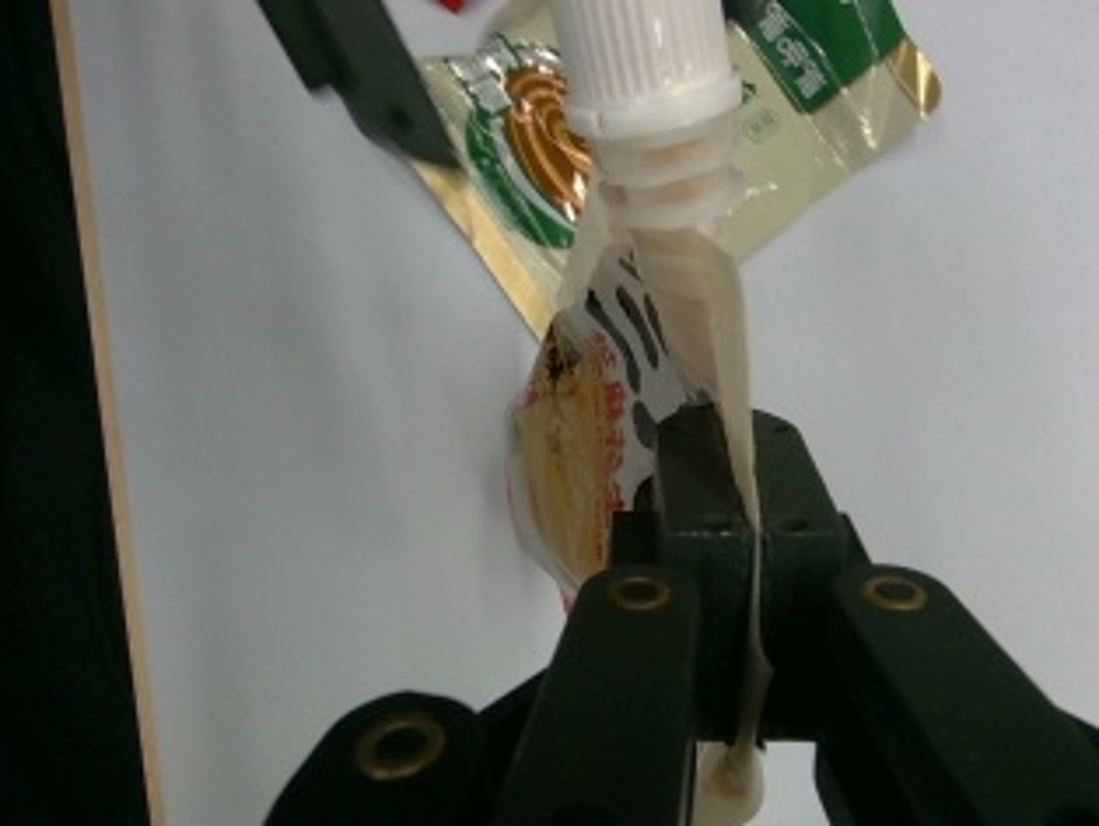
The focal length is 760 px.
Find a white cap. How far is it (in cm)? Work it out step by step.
Pixel: (645, 61)
Edges: (568, 70), (733, 70)
Span in pixels = 733 - 568 = 165 px
Physical span ~ 1.9 cm
Depth = focal length * physical span / span in pixels = 760 * 1.9 / 165 = 8.8 cm
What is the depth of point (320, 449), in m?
0.236
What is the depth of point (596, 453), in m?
0.156
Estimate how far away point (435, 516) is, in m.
0.242
